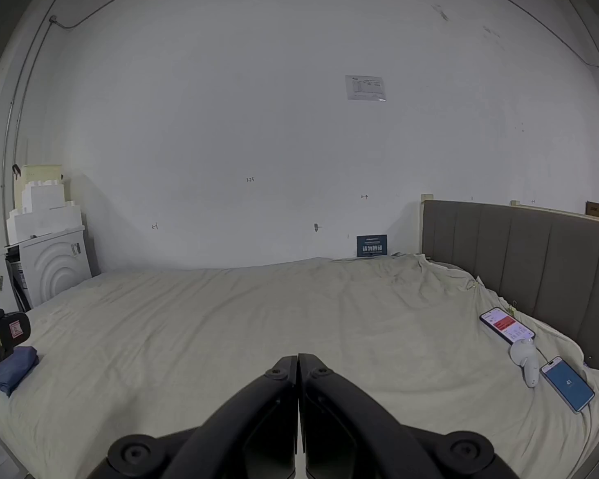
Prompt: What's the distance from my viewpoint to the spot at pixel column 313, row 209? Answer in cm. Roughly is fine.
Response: I'd estimate 124 cm.

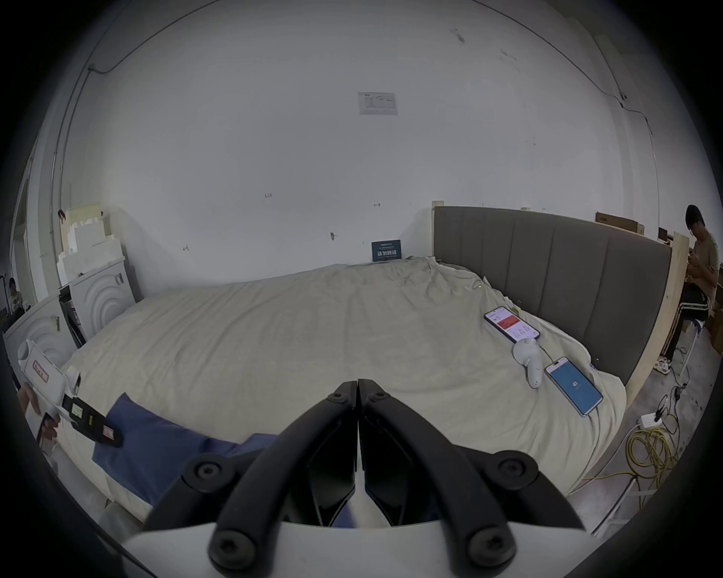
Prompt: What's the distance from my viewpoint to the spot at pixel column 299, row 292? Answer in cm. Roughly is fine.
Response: I'd estimate 86 cm.

